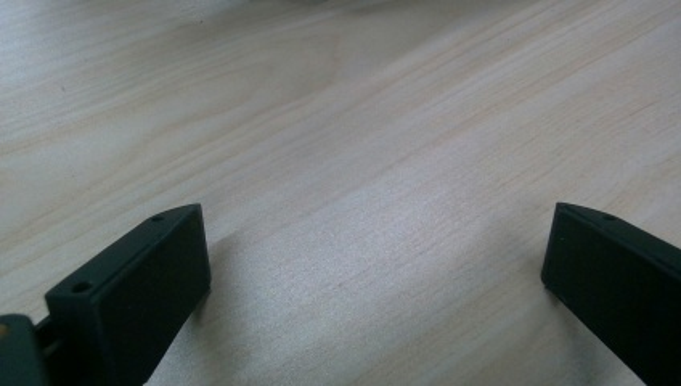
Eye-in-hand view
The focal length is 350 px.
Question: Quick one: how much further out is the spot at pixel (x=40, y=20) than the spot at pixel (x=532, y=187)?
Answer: Approx. 2.8 cm.

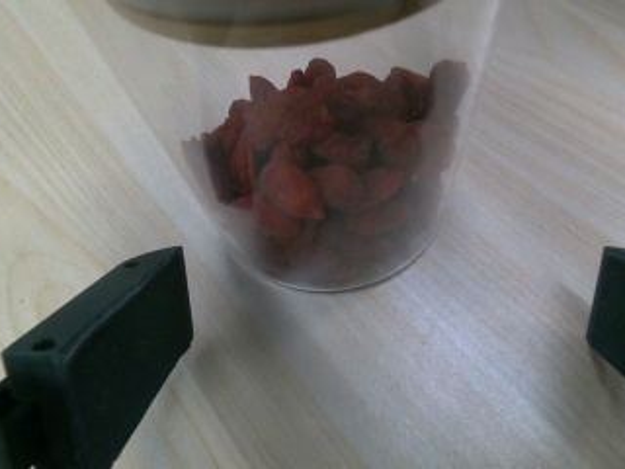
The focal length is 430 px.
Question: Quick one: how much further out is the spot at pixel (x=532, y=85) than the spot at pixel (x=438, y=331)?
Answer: Approx. 3.5 cm.

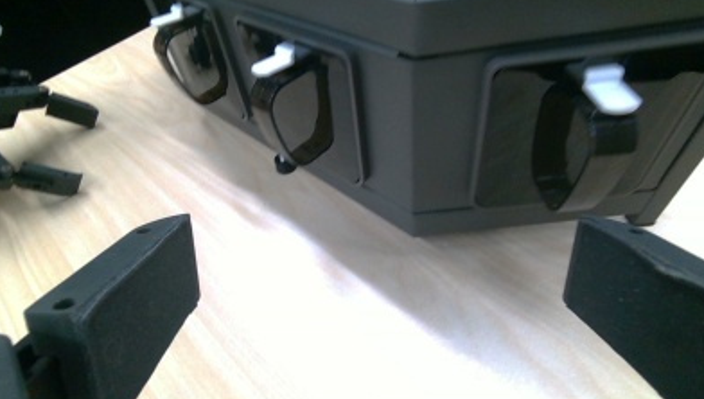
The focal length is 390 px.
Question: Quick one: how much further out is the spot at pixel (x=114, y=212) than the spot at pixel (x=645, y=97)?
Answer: Approx. 14.0 cm.

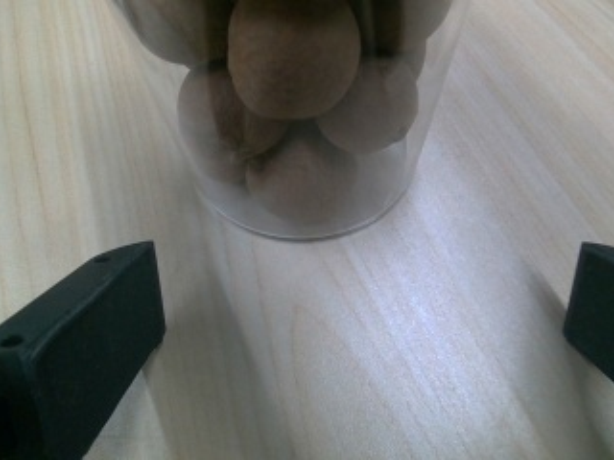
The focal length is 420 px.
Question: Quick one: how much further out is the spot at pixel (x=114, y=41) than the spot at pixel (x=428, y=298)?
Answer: Approx. 5.4 cm.

